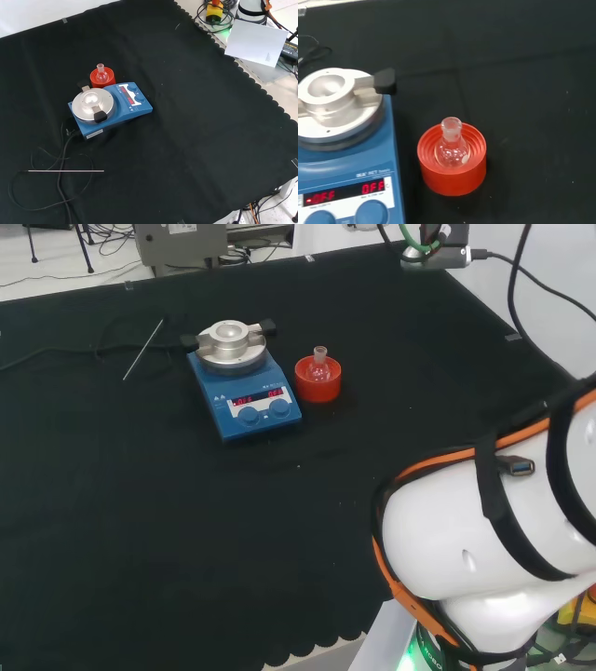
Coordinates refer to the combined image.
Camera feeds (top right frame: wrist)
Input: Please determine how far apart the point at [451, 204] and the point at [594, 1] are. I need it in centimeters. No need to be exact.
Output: 62 cm
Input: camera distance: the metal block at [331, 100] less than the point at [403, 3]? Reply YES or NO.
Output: YES
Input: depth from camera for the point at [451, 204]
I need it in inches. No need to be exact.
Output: 19 in
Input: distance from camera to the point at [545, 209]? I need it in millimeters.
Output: 472 mm
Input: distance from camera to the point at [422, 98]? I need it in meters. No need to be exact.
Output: 0.64 m
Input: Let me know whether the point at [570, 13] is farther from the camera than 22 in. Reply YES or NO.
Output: YES
